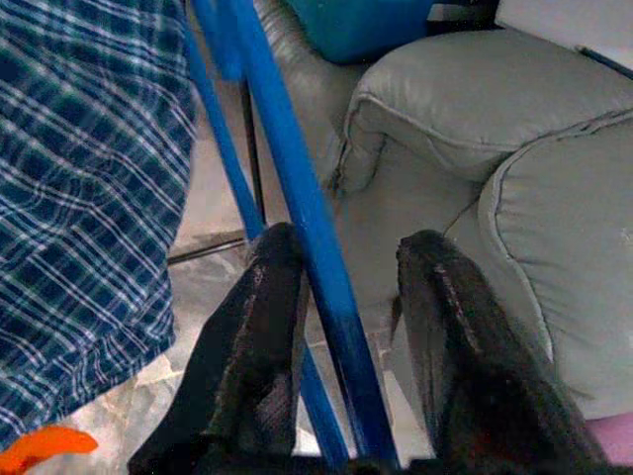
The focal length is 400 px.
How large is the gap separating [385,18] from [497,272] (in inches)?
13.55

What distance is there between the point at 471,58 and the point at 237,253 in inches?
23.08

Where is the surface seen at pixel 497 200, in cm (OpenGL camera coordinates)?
(16.0, 2.8, -35.3)

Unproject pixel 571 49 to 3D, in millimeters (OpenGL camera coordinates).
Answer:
(288, 205, -451)

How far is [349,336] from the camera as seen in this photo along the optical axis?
0.085m

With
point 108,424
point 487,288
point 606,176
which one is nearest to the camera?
point 487,288

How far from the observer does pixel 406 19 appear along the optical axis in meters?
0.513

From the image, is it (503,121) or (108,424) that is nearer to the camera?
(503,121)

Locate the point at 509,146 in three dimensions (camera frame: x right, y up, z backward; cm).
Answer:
(17.2, 7.6, -35.4)

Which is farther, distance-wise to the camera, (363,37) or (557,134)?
(363,37)

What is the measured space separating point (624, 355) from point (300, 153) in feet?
1.093

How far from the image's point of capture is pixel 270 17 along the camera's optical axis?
65.0 cm

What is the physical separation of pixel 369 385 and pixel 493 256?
32.7 centimetres

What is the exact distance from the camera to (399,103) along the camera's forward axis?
1.382 feet

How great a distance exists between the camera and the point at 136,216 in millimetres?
191

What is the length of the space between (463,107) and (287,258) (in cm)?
35.1

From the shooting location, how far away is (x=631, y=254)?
0.995 ft

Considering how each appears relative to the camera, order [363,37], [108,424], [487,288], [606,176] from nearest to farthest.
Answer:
[487,288], [606,176], [363,37], [108,424]

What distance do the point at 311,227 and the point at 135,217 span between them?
0.428ft

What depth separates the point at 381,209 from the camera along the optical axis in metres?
0.540

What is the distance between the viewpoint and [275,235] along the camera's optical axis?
0.330 feet

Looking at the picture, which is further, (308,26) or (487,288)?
(308,26)

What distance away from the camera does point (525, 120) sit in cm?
36.3
